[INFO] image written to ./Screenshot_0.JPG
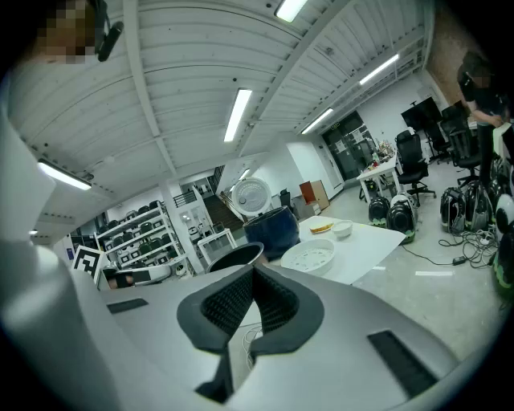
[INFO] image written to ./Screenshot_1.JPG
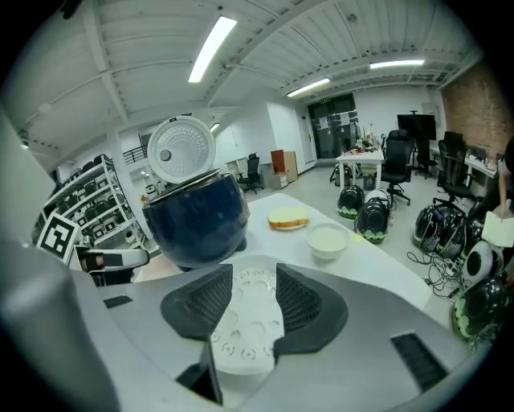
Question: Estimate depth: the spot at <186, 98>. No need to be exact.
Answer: approximately 2.2 m

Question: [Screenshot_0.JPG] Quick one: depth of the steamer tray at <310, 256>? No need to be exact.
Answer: approximately 0.4 m

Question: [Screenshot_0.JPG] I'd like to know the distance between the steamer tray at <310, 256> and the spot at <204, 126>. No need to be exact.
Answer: approximately 2.6 m

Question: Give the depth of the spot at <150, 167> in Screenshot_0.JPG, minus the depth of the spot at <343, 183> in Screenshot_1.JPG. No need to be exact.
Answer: 0.9 m

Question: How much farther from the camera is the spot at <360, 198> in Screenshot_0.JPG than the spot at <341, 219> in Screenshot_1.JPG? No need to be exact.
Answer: 1.1 m

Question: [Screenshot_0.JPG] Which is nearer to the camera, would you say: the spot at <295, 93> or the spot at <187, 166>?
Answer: the spot at <295, 93>

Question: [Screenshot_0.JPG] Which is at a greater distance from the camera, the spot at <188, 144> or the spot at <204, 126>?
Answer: the spot at <188, 144>

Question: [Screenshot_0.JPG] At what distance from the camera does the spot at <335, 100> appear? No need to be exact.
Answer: approximately 2.3 m

